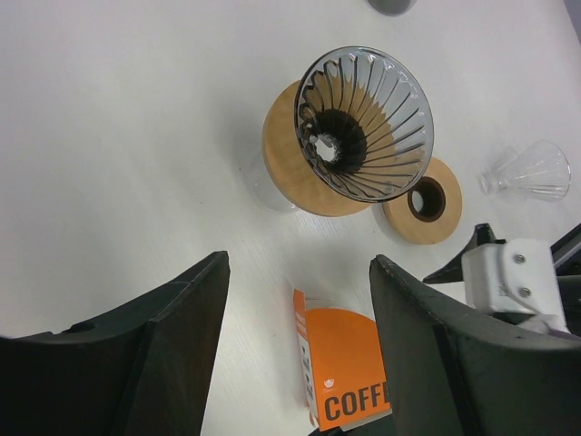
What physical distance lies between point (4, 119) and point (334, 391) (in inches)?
16.94

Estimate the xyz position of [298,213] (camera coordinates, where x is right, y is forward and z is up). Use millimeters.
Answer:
(4, 435, 6)

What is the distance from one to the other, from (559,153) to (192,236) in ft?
1.678

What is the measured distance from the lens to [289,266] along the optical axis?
0.426 metres

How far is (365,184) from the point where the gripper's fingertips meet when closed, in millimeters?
130

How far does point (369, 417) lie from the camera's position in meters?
0.385

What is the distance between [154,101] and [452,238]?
1.416 ft

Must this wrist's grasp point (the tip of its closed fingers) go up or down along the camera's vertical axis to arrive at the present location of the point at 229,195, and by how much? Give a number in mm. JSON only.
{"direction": "up", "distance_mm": 45}

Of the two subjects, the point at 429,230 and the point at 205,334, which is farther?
the point at 429,230

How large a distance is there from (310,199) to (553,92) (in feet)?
1.894

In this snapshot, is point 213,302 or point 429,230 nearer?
point 213,302

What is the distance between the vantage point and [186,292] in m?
0.100

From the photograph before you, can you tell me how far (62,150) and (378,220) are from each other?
1.221ft

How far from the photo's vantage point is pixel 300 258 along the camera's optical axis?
43.2 centimetres

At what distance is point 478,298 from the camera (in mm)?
216

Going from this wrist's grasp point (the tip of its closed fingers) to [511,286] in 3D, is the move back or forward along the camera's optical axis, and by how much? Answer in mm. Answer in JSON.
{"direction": "forward", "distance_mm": 56}

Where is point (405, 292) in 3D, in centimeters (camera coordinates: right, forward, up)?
(3.1, 10.0, -2.1)

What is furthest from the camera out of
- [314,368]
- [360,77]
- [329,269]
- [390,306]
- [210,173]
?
[329,269]

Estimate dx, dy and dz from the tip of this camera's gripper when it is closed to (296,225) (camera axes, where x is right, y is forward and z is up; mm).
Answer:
(1, 284, 10)

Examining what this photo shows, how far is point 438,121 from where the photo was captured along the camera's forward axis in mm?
517

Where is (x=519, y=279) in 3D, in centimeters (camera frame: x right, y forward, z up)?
(13.2, 20.7, -3.6)

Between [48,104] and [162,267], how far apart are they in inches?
7.93

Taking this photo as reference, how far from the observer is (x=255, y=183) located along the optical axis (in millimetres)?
420

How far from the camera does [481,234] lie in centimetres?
27.5

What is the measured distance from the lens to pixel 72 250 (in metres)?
0.352

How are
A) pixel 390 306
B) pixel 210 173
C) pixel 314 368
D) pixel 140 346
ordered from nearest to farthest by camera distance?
pixel 140 346 → pixel 390 306 → pixel 314 368 → pixel 210 173

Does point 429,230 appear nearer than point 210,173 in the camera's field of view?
No
